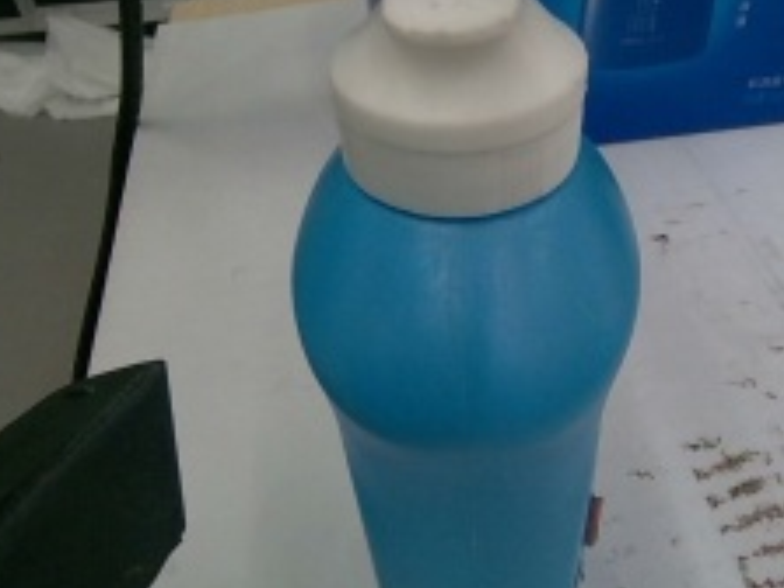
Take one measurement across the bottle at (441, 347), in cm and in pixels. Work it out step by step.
True size: about 4.5 cm
Edge pixels: (295, 319), (611, 381)
Size in pixels = sqrt((611 - 295)^2 + (381 - 319)^2) = 322 px
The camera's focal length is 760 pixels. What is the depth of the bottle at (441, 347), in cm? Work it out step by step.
Depth = focal length * true size / size in pixels = 760 * 4.5 / 322 = 10.6 cm
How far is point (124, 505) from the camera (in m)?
0.078
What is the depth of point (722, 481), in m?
0.269
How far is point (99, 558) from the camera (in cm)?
7.4
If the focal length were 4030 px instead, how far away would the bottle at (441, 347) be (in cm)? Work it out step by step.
Depth = focal length * true size / size in pixels = 4030 * 4.5 / 322 = 56.3 cm
